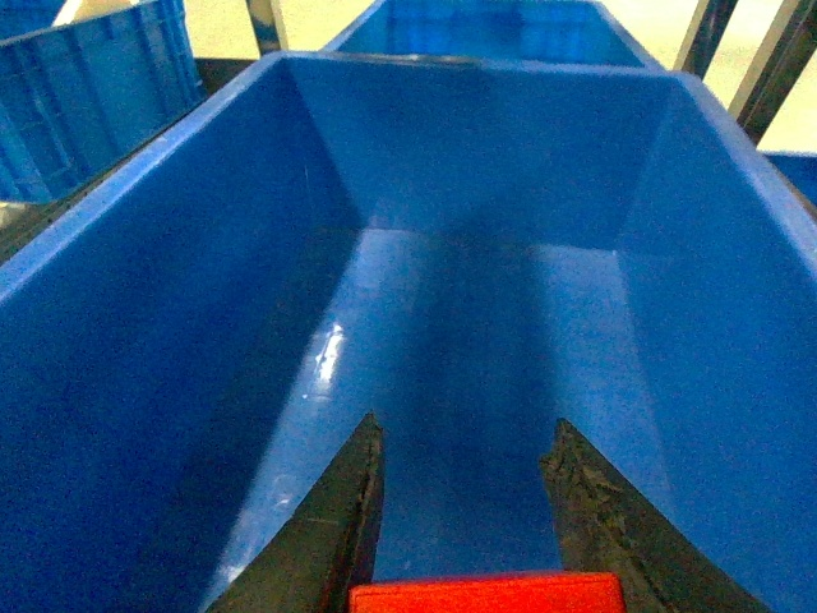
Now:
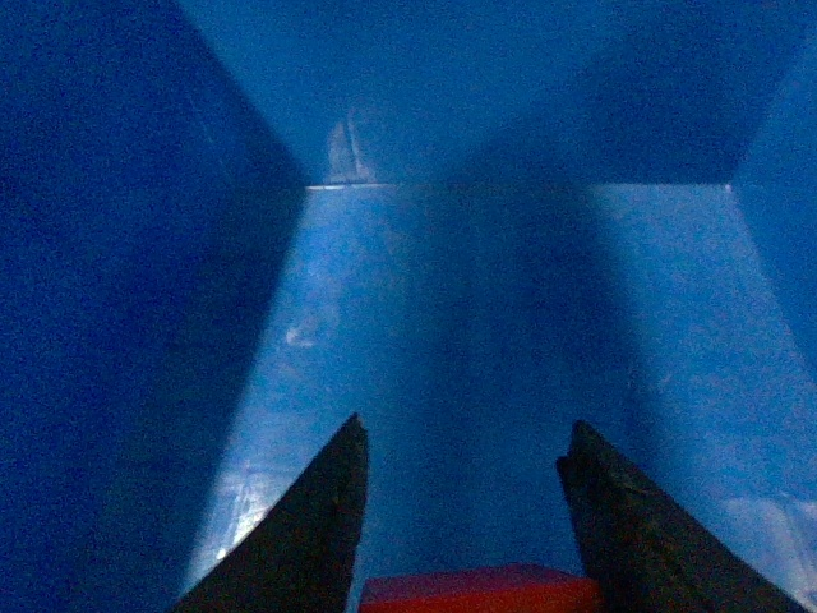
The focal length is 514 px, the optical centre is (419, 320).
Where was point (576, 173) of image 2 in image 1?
[529, 240]
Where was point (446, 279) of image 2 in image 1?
[444, 287]
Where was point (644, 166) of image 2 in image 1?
[568, 240]
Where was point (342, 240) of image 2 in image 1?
[385, 262]
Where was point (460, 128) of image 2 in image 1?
[461, 206]
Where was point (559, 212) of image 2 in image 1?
[516, 260]
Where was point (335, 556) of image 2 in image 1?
on the gripper
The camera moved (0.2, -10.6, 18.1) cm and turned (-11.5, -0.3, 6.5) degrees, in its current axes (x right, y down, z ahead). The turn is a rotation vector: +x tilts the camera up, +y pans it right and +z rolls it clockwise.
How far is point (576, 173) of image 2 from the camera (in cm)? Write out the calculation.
Same point in image 1: (529, 240)
Lens distortion: small
Corrected for the turn = (529, 240) rotated by (11.5, 0.3, -6.5) degrees = (522, 116)
Disparity in y = 116 - 173 = -57 px
Pixels from centre = 116 - 320 = -204 px
Depth = (focal length * move down - pixels from centre * move ahead) / disparity = (514 * (-10.6) - (-204) * 18.1) / (-57) = (-5448.4 - (-3692.4)) / (-57) = -1756 / (-57) = 30.8 cm
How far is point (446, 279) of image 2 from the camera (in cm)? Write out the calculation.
Same point in image 1: (444, 287)
Lens distortion: small
Corrected for the turn = (444, 287) rotated by (11.5, 0.3, -6.5) degrees = (438, 178)
Disparity in y = 178 - 279 = -101 px
Pixels from centre = 178 - 320 = -142 px
Depth = (focal length * move down - pixels from centre * move ahead) / disparity = (514 * (-10.6) - (-142) * 18.1) / (-101) = (-5448.4 - (-2570.2)) / (-101) = -2878.2 / (-101) = 28.5 cm
